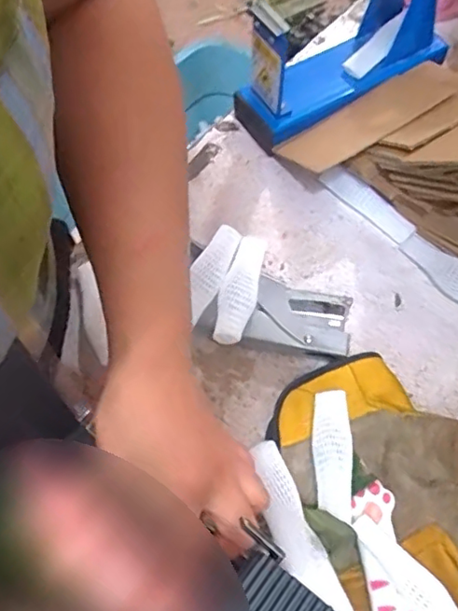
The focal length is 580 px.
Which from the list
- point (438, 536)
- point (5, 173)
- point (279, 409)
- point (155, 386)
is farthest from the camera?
point (279, 409)

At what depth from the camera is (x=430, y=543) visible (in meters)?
0.36

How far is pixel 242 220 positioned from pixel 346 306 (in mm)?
124

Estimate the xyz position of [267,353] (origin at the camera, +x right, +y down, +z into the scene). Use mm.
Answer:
(30, 37, 446)

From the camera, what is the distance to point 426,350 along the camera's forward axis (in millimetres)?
451

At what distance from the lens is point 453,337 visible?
459mm

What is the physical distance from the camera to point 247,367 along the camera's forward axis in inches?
17.34

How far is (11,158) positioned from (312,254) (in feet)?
1.06

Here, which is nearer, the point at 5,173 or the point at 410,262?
the point at 5,173

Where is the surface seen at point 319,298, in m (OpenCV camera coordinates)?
(0.070, -0.005, 0.443)

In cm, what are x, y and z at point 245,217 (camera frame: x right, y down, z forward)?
(1.5, -7.6, 50.3)

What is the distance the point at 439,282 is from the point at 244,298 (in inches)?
6.82

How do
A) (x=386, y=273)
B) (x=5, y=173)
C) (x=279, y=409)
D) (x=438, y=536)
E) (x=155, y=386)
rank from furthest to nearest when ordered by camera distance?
(x=386, y=273), (x=279, y=409), (x=438, y=536), (x=155, y=386), (x=5, y=173)

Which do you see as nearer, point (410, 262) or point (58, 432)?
point (58, 432)

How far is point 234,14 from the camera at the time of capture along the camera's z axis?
6.709 feet

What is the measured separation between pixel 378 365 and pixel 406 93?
26.1 cm

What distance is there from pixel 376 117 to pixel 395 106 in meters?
0.03

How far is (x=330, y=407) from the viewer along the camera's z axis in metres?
0.40

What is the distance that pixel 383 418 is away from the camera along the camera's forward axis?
1.318 ft

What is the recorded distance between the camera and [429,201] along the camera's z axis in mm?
450

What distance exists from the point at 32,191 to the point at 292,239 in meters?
0.31

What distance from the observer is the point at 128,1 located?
0.991ft

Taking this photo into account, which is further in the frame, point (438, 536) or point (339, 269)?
point (339, 269)
